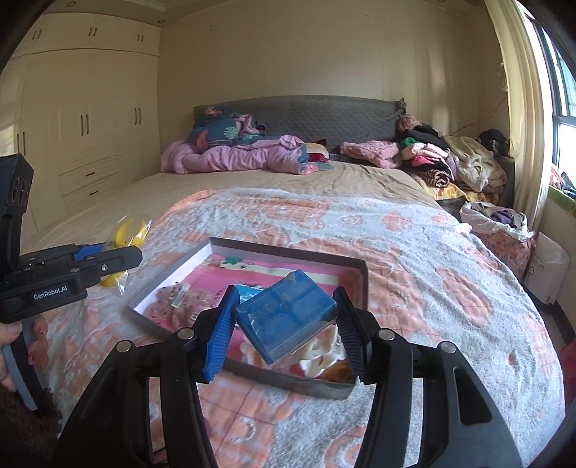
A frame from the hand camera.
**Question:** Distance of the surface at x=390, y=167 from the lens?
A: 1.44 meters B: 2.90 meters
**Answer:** A

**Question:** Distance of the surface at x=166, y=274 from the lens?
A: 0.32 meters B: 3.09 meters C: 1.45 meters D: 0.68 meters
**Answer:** A

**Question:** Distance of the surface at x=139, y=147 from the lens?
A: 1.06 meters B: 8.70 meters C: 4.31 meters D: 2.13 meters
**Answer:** D

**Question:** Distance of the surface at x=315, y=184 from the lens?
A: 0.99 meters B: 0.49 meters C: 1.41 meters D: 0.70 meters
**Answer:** A

